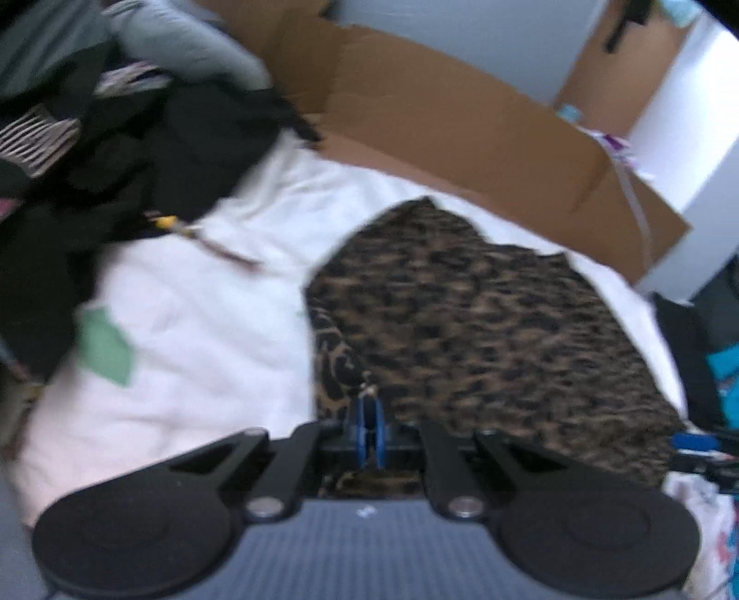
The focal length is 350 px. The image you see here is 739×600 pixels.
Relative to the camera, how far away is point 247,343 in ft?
0.864

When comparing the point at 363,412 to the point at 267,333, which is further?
the point at 267,333

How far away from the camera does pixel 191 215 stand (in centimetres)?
30.5

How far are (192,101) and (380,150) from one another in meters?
0.371

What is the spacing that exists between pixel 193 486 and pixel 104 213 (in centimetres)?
29.8

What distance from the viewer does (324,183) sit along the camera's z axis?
0.407 meters

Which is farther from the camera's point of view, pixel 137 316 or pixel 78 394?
pixel 137 316

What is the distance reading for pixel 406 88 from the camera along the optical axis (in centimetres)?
53.5

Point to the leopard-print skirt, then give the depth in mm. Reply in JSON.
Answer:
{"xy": [485, 323], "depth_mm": 338}

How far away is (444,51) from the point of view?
0.472 meters

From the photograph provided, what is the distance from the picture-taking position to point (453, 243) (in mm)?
387

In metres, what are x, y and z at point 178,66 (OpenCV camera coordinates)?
(-0.230, -0.321, 0.279)

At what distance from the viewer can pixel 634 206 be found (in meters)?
0.494

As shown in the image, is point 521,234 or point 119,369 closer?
point 119,369

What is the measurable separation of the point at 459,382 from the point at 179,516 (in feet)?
0.884

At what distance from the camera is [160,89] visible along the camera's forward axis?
27.1cm

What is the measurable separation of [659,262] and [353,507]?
2.760 ft

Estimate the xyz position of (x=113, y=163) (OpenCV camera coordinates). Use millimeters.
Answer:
(-241, -157, 232)
